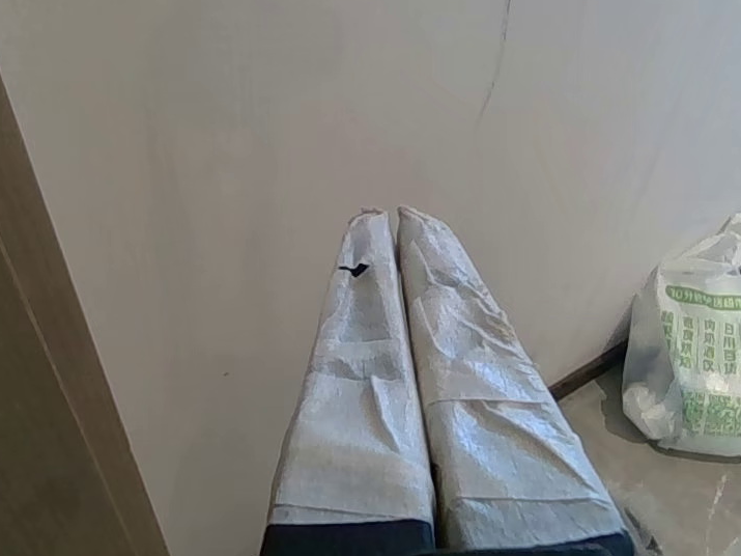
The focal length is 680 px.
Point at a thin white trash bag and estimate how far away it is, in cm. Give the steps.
Location: (709, 370)
Endpoints: (710, 237), (710, 453)
Size in the image = 453 - 237 = 216 px
True size ~ 32.6 cm
Depth = focal length * true size / size in the image = 680 * 32.6 / 216 = 102.6 cm
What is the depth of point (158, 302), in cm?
48.7
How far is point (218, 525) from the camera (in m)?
0.74
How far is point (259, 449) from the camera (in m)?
0.69
